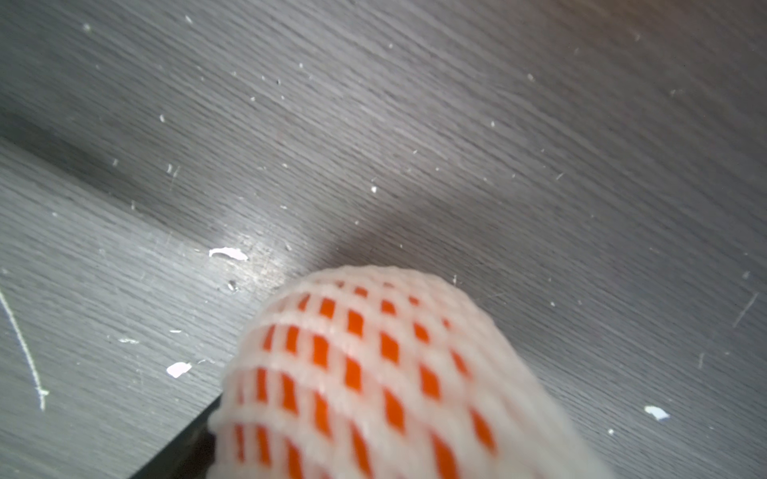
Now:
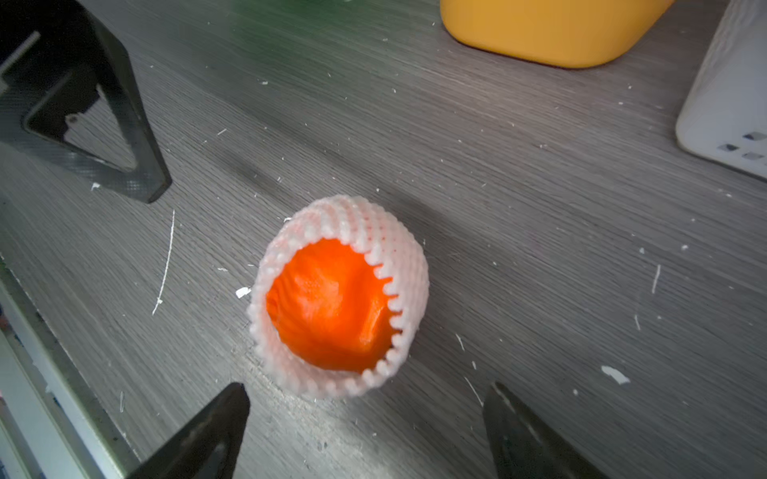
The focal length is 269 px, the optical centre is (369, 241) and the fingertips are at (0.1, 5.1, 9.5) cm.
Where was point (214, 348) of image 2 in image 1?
[165, 438]
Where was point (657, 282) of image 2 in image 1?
[744, 314]
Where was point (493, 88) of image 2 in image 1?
out of view
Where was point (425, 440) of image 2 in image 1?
out of view
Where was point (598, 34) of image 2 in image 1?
out of view
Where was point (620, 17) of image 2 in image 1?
out of view
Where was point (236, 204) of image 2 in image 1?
[101, 227]
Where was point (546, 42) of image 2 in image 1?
out of view
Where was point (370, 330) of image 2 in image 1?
out of view
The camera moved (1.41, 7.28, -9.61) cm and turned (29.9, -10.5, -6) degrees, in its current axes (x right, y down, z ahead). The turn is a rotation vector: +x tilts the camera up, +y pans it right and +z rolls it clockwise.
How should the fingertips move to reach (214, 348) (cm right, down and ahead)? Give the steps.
Match in image 1: (165, 438)
Lens distortion: small
Corrected for the turn = (165, 438) rotated by (-29.9, 10.5, 6) degrees = (78, 696)
Disparity in y = 696 - 348 = 348 px
Pixels from centre = 696 - 241 = 455 px
Depth = (focal length * move down - pixels from centre * move ahead) / disparity = (269 * 7.28 - 455 * (-9.61)) / 348 = (1958.32 - (-4372.55)) / 348 = 6330.87 / 348 = 18.2 cm
Right of the camera ≈ -10.5 cm
Down from the camera ≈ 6.7 cm
From the fingertips = (right, down, depth) - fingertips = (-10.5, 6.7, 18.2) - (0.1, 5.1, 9.5) = (-10.6, 1.6, 8.7) cm
Would the fingertips close on that exact spot? no
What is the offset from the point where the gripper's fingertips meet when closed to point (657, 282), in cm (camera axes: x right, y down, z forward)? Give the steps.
Match in image 1: (744, 314)
Lens distortion: small
Corrected for the turn = (744, 314) rotated by (-29.9, 10.5, 6) degrees = (1268, 737)
Disparity in x = 1268 - 657 = 611 px
Pixels from centre = 1268 - 369 = 899 px
Depth = (focal length * move right - pixels from centre * move ahead) / disparity = (269 * 1.41 - 899 * (-9.61)) / 611 = (379.29 - (-8639.39)) / 611 = 9018.68 / 611 = 14.8 cm
Right of the camera ≈ 16.0 cm
Down from the camera ≈ 2.1 cm
From the fingertips = (right, down, depth) - fingertips = (16.0, 2.1, 14.8) - (0.1, 5.1, 9.5) = (15.9, -3.0, 5.3) cm
Would the fingertips close on that exact spot? no
